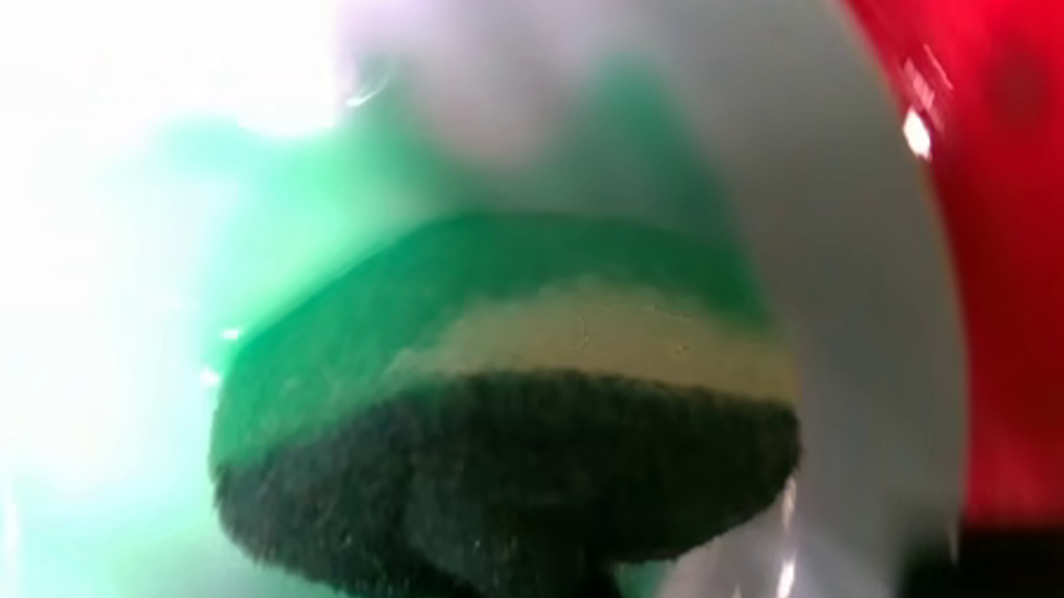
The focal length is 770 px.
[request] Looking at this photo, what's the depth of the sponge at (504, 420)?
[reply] About 7.5 centimetres.
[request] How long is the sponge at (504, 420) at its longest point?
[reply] I'd say 6.6 centimetres.
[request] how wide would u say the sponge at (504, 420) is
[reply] Best guess: 4.2 centimetres.
